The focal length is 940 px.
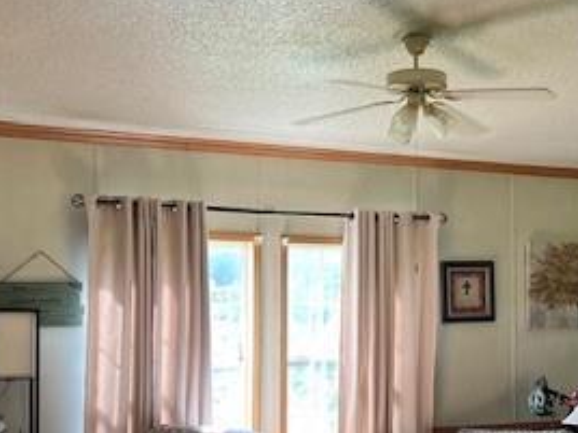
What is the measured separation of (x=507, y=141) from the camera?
5.54 metres

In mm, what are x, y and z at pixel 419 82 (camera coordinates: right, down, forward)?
(496, -502, 3559)

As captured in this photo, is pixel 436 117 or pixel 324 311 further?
pixel 324 311

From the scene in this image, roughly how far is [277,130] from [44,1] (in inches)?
81.9

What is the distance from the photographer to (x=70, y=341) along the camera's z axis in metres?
5.23

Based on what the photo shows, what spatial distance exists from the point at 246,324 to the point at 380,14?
8.64 ft

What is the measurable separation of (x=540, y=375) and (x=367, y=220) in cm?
165

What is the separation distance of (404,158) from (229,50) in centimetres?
229

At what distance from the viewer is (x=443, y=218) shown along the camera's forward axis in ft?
19.5

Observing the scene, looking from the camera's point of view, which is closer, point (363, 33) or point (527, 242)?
point (363, 33)

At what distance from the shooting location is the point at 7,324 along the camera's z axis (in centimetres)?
489

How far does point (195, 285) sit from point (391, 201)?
1401 millimetres

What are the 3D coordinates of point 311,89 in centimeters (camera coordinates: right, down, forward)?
(11, -59, 445)

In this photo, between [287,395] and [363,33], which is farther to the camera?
[287,395]

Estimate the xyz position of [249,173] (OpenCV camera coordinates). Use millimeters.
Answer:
(-227, -248, 5633)

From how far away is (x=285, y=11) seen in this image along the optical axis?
3425 millimetres

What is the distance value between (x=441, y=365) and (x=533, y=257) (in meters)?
1.00

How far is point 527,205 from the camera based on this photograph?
621 centimetres

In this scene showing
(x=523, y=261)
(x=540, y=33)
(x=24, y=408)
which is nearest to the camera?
(x=540, y=33)

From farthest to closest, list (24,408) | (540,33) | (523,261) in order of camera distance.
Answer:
(523,261) > (24,408) > (540,33)

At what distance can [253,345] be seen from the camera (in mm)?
5554

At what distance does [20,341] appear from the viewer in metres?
4.90

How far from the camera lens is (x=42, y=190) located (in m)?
5.27
